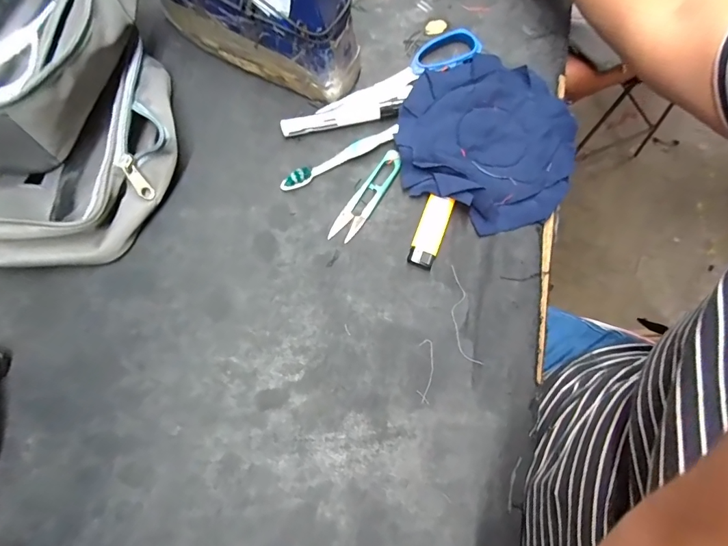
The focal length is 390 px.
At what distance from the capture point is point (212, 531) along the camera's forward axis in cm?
31.2

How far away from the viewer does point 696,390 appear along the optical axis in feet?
0.641

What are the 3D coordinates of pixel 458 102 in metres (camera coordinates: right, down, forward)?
(0.091, -0.166, 0.381)

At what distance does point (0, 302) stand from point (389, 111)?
15.61 inches

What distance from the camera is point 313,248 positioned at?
0.363 metres

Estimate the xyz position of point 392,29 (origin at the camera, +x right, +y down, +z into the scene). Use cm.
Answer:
(3.0, -25.9, 41.7)

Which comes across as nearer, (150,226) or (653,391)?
(653,391)

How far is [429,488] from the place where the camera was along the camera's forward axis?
1.050ft

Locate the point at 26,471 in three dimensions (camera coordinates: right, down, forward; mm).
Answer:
(-275, 162, 319)

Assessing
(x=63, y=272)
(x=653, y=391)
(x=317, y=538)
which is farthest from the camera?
(x=63, y=272)

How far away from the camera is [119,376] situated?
0.337 meters

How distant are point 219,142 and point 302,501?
333 millimetres

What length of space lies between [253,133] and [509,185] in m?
0.253

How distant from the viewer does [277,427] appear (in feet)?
1.081

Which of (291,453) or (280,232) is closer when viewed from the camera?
(291,453)

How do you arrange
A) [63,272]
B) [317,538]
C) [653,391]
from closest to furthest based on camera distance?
[653,391] < [317,538] < [63,272]

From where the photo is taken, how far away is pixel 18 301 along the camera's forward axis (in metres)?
0.351

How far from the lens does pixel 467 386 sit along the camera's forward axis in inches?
13.31

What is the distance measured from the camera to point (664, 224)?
124.3cm

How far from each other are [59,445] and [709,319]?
1.516ft

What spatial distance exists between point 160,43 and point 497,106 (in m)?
0.351

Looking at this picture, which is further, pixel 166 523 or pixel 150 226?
pixel 150 226

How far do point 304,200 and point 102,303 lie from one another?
0.671 feet
